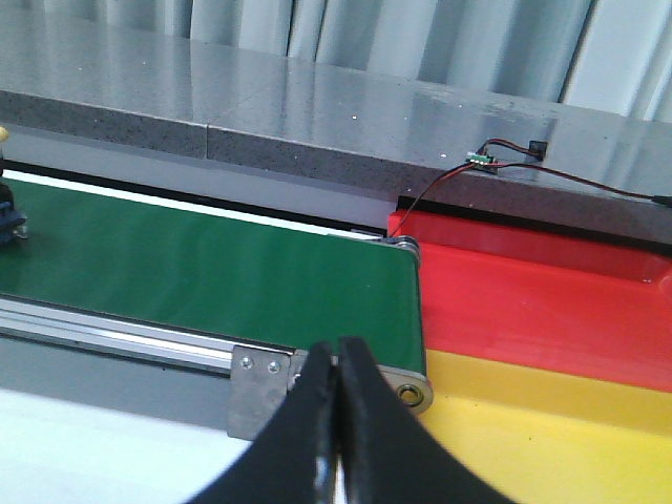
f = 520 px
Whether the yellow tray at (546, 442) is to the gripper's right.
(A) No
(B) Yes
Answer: B
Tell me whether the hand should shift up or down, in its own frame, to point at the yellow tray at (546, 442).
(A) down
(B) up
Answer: A
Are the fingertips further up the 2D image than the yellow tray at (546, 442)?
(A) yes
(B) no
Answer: A
